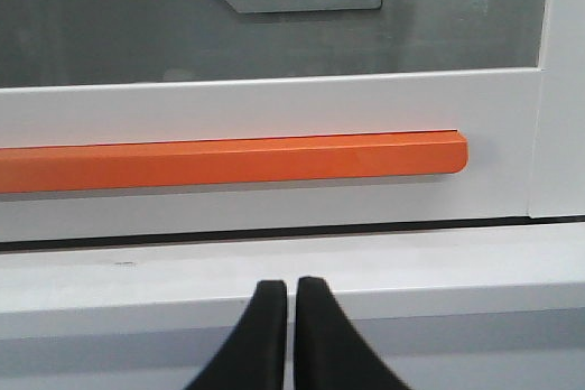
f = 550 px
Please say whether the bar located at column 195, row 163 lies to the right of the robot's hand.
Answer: No.
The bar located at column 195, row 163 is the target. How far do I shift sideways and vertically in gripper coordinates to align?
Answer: Left by 5.9 cm, down by 4.1 cm.
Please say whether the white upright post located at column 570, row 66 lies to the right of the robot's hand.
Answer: Yes.
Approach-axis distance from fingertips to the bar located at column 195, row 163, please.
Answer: Approx. 22.2 cm.
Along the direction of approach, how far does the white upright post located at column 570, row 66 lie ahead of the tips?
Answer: Approx. 25.5 cm.
